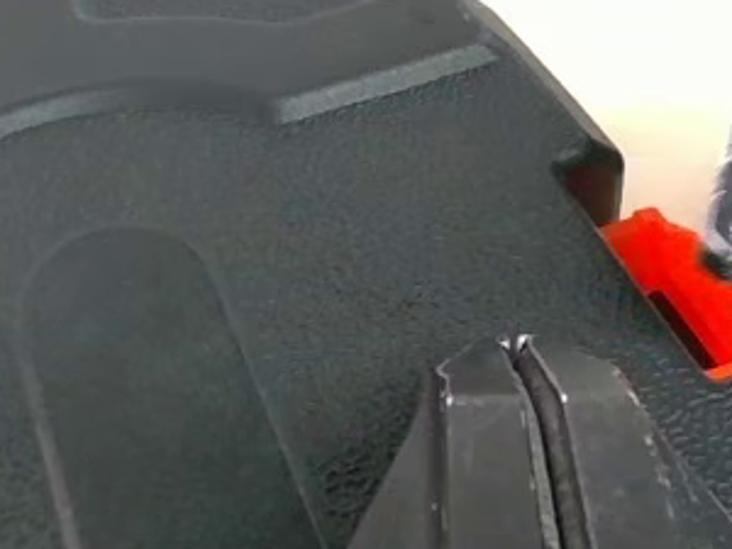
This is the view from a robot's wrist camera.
How much is the distance from the spot at pixel (506,167) to the spot at pixel (445,235) (centimetres)? Leave out the unit.
1.5
i need the depth for the spot at pixel (372,267)
(Unit: centimetres) Leave out the unit.
11.3
how far away is the spot at pixel (106,498) from the camera in this shot
(Unit: centimetres) Leave out the unit.
9.6
What's the range from the camera to the spot at pixel (542,159) (centimetres)? Leave out the unit.
12.6
Estimate how far from the lens the spot at pixel (445,235) is. (Unit: centimetres) Leave out the unit.
11.6
How much is the distance from the spot at pixel (542,159) to the spot at pixel (18,359) (centimetres)? Leave out the unit.
6.8
